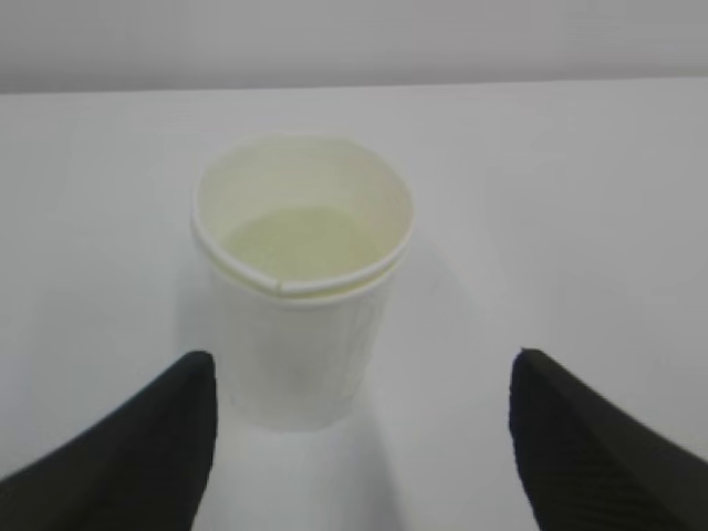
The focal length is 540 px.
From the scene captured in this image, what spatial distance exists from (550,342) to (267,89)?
0.292 m

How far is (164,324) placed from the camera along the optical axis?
233 mm

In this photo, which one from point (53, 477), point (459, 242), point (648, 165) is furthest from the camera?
point (648, 165)

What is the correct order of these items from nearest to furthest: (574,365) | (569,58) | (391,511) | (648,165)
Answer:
(391,511) → (574,365) → (648,165) → (569,58)

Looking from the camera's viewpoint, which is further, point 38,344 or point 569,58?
point 569,58

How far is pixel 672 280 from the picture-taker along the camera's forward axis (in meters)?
0.286

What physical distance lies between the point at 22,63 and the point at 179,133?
4.95 inches

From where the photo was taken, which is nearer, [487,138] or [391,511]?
[391,511]

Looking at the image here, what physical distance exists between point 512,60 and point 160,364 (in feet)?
1.267

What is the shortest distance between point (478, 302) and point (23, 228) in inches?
8.91

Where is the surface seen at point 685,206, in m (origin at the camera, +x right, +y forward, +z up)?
(0.208, 0.345, 0.026)

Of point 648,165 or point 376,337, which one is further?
point 648,165

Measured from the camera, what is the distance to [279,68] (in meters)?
0.423

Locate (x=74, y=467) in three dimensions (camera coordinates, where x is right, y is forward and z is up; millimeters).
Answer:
(-36, 71, -29)

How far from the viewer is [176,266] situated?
0.262m

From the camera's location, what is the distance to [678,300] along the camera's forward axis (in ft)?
0.902

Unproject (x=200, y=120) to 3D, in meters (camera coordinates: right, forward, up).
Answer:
(-0.105, 0.375, 0.088)

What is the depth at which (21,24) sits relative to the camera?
1.177 ft

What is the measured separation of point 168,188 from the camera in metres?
0.310

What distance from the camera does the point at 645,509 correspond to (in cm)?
6.7

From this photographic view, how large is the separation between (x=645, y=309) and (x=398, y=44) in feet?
0.900

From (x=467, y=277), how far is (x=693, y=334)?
10.6 cm

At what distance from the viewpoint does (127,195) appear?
0.302 metres
